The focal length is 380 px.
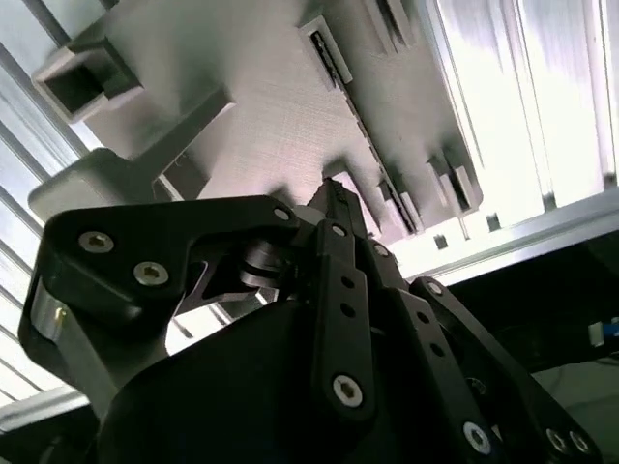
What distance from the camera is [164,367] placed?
0.063 m

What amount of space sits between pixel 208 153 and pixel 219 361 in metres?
0.203

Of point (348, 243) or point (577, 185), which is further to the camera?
point (577, 185)

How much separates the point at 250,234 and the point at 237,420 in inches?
2.25

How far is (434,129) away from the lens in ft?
0.779

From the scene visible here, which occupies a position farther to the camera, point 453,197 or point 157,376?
point 453,197

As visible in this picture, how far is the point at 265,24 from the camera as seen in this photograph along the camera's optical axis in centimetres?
21.1

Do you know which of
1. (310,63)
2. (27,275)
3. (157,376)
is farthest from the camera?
(27,275)

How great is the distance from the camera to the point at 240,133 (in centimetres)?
24.4

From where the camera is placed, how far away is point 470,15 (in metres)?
0.208

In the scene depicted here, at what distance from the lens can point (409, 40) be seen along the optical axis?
7.49 inches

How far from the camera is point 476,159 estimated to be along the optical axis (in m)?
0.252

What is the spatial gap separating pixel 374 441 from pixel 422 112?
0.677 feet

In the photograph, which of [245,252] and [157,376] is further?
[245,252]

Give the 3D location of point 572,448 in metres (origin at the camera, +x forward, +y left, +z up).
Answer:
(0.080, -0.056, -0.046)

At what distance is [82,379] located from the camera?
7.3cm

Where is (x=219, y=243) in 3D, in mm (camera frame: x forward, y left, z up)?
(100, 23, -4)

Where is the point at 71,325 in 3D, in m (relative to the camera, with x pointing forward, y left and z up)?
(0.073, 0.046, -0.019)

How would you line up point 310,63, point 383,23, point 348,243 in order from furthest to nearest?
point 310,63, point 383,23, point 348,243

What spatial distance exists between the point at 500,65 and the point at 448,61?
31 millimetres

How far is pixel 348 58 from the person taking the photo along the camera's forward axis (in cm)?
21.8

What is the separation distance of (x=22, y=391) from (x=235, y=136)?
1.290 ft

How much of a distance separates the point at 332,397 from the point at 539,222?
27.2 cm
